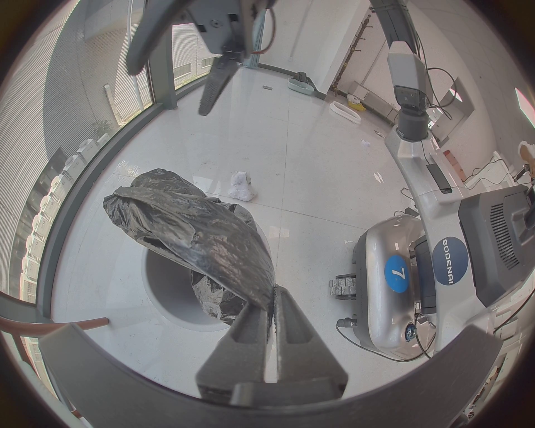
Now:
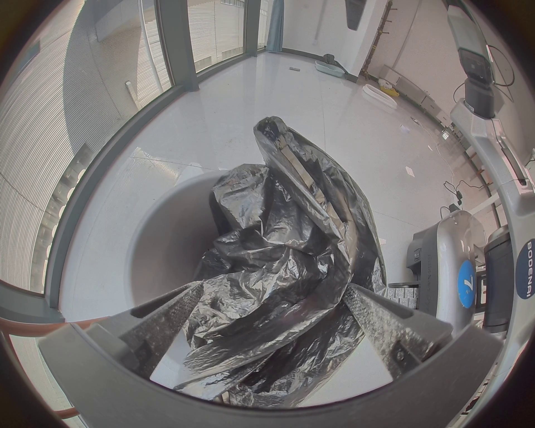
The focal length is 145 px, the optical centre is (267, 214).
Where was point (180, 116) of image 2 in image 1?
[160, 135]
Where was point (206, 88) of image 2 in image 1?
[184, 106]
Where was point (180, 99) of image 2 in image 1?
[159, 117]
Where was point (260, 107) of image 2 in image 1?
[232, 129]
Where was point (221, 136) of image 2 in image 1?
[197, 158]
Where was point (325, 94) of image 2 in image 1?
[292, 114]
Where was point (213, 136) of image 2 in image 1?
[190, 157]
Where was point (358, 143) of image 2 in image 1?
[316, 161]
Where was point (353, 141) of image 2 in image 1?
[311, 160]
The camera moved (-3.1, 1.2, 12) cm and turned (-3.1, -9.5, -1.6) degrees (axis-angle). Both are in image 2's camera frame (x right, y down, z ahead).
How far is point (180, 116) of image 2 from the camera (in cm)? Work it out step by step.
In image 1: (160, 135)
Lens distortion: too large to triangulate
Depth by eye ≈ 62.7 cm
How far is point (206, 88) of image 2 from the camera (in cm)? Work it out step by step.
In image 1: (184, 106)
Lens distortion: too large to triangulate
Depth by eye ≈ 77.4 cm
